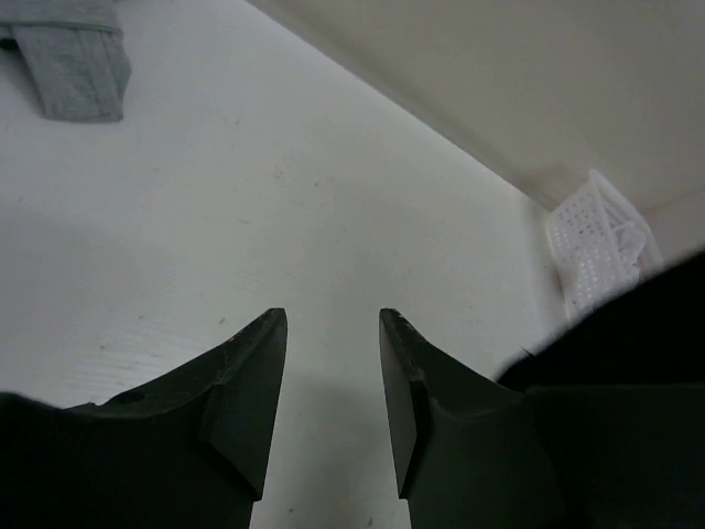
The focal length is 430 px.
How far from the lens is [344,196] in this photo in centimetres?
43.7

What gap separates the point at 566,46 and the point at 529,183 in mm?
255

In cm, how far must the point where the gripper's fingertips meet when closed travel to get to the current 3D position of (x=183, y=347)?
17.0

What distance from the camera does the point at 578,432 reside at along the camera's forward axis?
0.032 metres

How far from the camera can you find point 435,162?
58.3cm

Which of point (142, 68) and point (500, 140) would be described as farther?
point (500, 140)

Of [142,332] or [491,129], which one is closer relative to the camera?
[142,332]

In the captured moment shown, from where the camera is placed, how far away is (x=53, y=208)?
0.861 ft

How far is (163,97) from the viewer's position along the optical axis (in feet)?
1.126

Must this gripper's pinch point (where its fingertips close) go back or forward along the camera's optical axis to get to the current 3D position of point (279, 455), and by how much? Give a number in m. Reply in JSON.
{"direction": "forward", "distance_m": 0.146}

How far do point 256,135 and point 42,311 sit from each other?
23.0cm

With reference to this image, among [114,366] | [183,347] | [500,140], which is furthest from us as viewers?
[500,140]

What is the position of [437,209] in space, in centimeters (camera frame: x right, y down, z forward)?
(11.8, -7.6, 54.0)

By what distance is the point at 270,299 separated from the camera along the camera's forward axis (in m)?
0.338

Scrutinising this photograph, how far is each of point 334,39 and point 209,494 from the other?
55.9cm

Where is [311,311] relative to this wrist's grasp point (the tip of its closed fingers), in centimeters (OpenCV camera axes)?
(-2.3, 1.7, 20.9)

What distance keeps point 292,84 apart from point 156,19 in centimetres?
13.7

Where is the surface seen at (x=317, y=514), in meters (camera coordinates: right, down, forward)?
(-0.019, 0.170, 0.298)

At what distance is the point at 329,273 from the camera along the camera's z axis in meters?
0.386

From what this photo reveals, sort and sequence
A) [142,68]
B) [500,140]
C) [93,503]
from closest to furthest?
[93,503]
[142,68]
[500,140]

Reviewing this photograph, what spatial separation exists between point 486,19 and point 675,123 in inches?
14.21

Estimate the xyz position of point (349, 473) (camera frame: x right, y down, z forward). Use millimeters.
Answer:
(4, 154, 326)

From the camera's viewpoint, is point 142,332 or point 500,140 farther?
point 500,140

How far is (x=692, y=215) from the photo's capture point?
0.765 metres

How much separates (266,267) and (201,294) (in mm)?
61

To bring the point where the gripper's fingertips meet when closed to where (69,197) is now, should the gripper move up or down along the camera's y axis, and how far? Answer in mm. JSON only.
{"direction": "up", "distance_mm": 63}

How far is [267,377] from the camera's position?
0.403 ft
